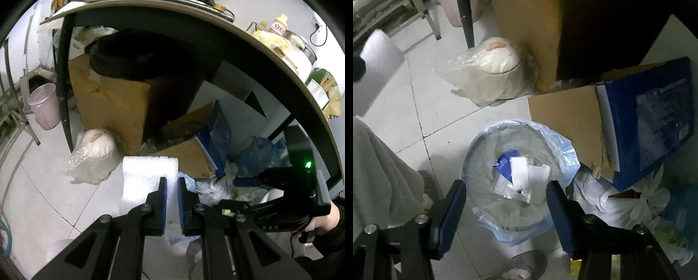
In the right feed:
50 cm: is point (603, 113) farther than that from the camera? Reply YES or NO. NO
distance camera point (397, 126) It's roughly 68.0 cm from the lens.
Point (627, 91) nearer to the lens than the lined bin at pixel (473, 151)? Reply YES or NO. YES
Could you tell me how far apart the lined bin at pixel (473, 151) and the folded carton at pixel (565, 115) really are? About 20.3 cm.
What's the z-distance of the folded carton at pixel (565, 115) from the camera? It's 35.2 cm away.
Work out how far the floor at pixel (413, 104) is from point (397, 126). roughly 13.0 cm
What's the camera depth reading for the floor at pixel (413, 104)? 71.0 cm or so.
